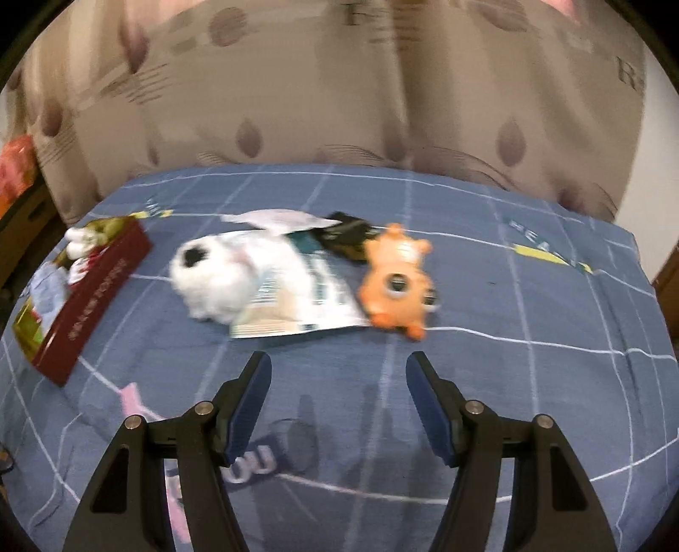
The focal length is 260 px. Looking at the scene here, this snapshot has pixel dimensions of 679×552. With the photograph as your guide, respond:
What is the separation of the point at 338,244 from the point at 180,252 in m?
0.139

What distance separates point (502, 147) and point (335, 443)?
0.435m

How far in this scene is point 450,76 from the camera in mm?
239

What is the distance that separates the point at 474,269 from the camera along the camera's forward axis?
22.8cm

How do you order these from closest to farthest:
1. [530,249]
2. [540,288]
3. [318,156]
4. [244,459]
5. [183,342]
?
[244,459]
[183,342]
[540,288]
[530,249]
[318,156]

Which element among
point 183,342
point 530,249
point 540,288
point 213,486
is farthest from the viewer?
point 530,249

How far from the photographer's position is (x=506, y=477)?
106mm

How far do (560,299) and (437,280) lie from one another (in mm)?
143

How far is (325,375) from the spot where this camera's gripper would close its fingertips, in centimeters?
4.7

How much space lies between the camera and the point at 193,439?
5.7 centimetres

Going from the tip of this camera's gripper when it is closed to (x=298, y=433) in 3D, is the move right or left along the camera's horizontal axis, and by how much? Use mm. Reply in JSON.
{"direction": "left", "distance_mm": 26}

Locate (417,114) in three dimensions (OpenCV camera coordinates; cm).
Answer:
(11.4, -24.8, 30.1)

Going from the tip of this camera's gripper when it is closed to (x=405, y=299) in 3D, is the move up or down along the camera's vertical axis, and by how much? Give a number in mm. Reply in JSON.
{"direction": "up", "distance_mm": 30}

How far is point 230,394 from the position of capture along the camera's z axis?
0.261 ft

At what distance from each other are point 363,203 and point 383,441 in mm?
262

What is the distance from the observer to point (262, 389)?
0.097m

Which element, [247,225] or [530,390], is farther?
[247,225]

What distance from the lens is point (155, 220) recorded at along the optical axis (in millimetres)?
330

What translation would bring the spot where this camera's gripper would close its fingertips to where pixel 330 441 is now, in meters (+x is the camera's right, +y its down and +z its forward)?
(-0.006, 0.056, 0.010)

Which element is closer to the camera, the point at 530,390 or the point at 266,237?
the point at 530,390

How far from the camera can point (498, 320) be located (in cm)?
18.9

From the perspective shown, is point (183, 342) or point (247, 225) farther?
point (247, 225)

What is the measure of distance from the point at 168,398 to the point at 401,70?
419 mm

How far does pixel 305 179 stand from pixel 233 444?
1.196ft

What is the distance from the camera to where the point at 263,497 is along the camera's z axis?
11.3 centimetres

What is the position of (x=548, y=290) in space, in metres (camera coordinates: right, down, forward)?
(0.217, 0.002, 0.205)

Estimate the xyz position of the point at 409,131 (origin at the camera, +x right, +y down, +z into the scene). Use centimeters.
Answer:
(10.6, -23.1, 32.8)
